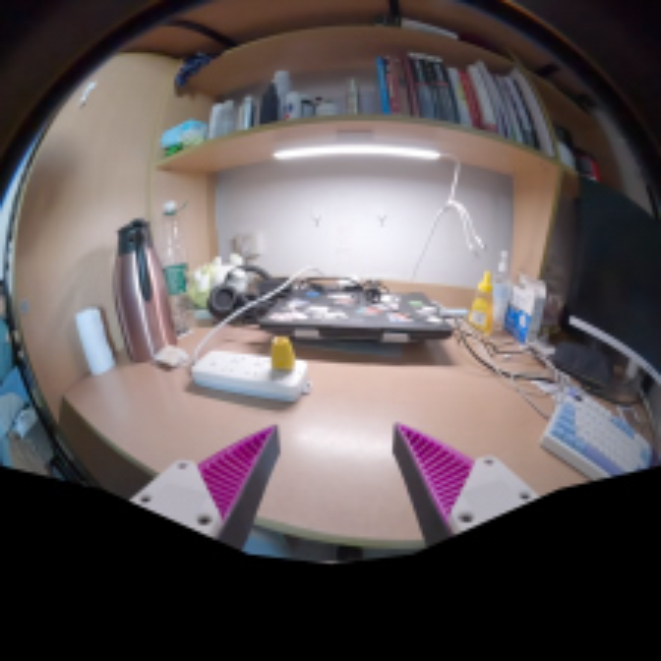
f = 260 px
Along the viewing direction, how far away is point column 373, row 202? I need it in inches. Return JSON. -> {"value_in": 30.4}
Estimate the distance from the camera to point column 331, row 137. I need it in inches. Return JSON. -> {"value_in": 18.5}
does the camera sit more than 2 inches from point column 228, row 479
Return JSON. -> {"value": true}
Distance of point column 181, row 411 from the lens? I need it in inches. Return JSON. -> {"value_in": 12.1}
Can you measure point column 228, row 479 to point column 169, row 435? I need it in inches. Return JSON. -> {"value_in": 9.7}
Estimate, in the real 3D scene, the distance from point column 181, row 411 to point column 509, row 361. I need it in inches. Return JSON. -> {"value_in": 23.1}
